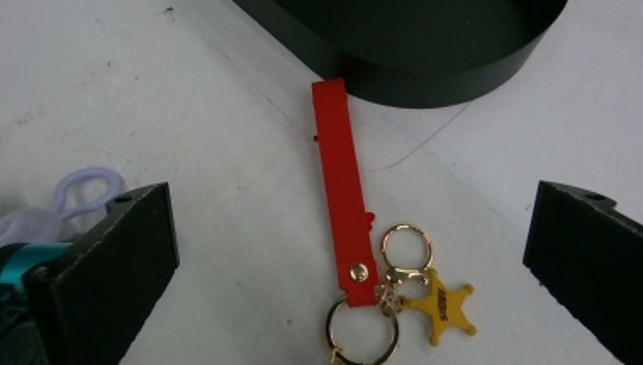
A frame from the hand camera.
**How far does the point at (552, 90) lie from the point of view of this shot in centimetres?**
19.7 centimetres

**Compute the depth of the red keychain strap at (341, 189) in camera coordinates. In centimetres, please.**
16.4 centimetres

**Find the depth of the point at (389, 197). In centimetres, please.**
17.3 centimetres

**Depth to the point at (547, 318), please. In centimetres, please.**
15.2 centimetres

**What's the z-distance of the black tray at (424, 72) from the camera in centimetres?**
16.7 centimetres

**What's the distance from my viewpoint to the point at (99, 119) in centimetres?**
19.0 centimetres

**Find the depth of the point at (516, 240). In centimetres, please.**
16.5 centimetres

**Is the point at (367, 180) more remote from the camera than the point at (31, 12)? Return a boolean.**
false

